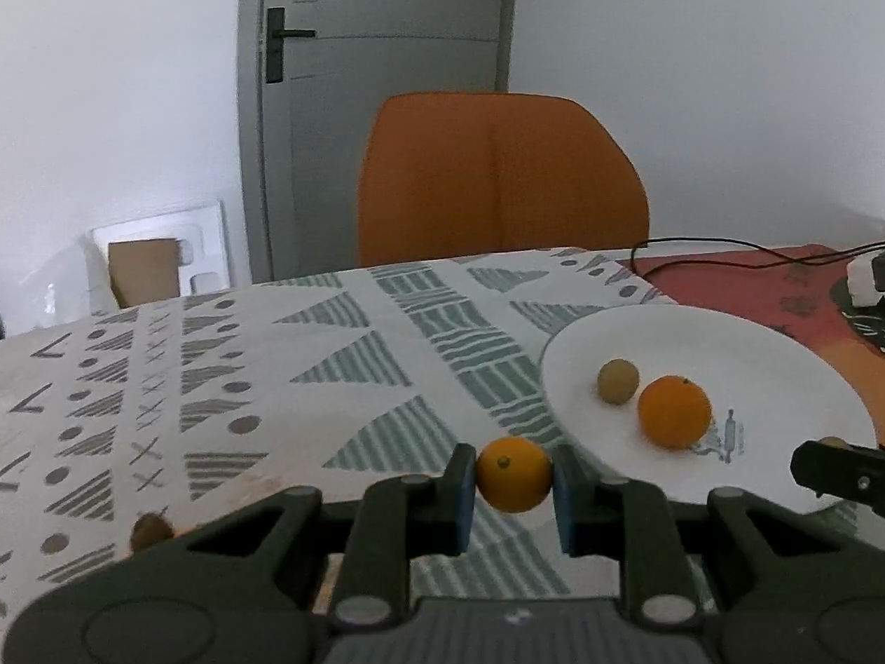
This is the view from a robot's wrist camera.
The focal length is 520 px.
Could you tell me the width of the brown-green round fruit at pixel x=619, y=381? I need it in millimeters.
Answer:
I'd say 26mm.
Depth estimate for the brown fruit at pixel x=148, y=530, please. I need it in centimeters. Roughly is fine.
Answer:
Approximately 18cm.
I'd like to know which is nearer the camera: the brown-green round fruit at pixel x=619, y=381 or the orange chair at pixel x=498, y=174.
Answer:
The closer one is the brown-green round fruit.
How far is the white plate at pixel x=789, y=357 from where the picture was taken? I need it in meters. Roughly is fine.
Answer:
Approximately 0.33m.
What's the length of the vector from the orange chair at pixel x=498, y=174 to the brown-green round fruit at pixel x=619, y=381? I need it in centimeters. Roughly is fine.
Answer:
Estimated: 56cm.
